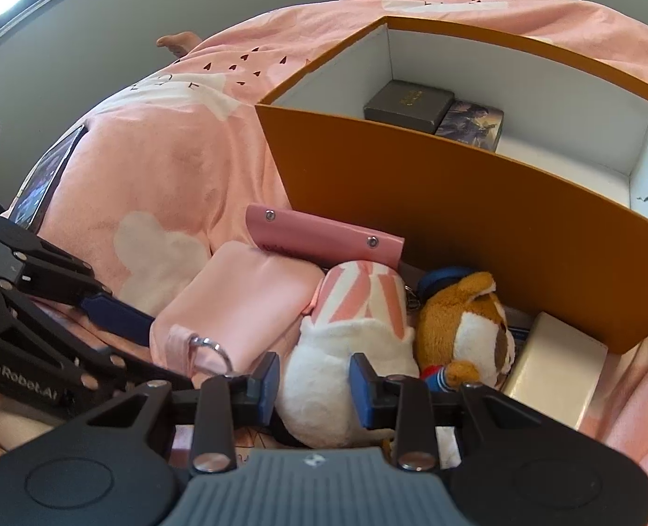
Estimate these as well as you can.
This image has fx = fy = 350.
Q: Taking depth into account, what's the distance between the surface at column 147, row 66 and the picture card box at pixel column 473, row 122?
A) 1277 mm B) 632 mm
A: A
Q: Pick the farther one: the dark case at pixel column 408, row 104 or the pink flat case at pixel column 322, row 239.
A) the dark case B) the pink flat case
A: A
Q: Checking: how far is the brown plush at pixel column 466, row 333 from my camera right now?
A) 61 mm B) 99 mm C) 162 mm
A: C
Q: How much depth separates the orange box at pixel column 485, row 225 from the picture card box at pixel column 473, row 122?
A) 245 mm B) 126 mm C) 34 mm D) 65 mm
A: B
Q: Report the depth value at the pink pouch at pixel column 233, row 309.
A) 207 mm B) 368 mm C) 116 mm D) 656 mm
A: A
Q: Work out which of the surface at column 147, row 66 and the surface at column 168, row 342 is closer to the camera.
A) the surface at column 168, row 342 B) the surface at column 147, row 66
A: A
